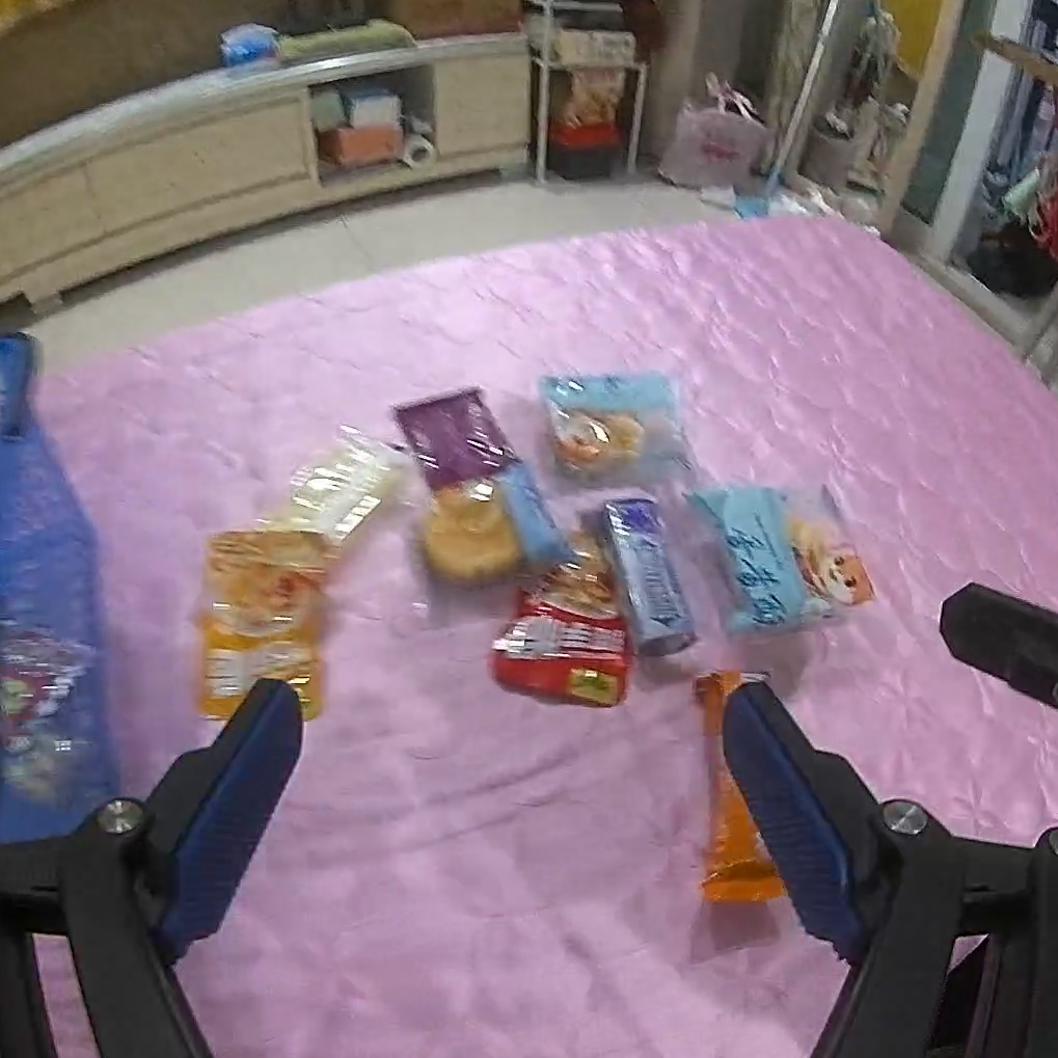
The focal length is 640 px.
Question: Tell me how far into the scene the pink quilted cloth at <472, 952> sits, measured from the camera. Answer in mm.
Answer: About 196 mm.

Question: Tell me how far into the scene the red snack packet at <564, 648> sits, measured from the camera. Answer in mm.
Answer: About 276 mm.

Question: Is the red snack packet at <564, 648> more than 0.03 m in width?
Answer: Yes.

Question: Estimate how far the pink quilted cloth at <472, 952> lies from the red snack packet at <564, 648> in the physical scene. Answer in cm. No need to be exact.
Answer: About 14 cm.

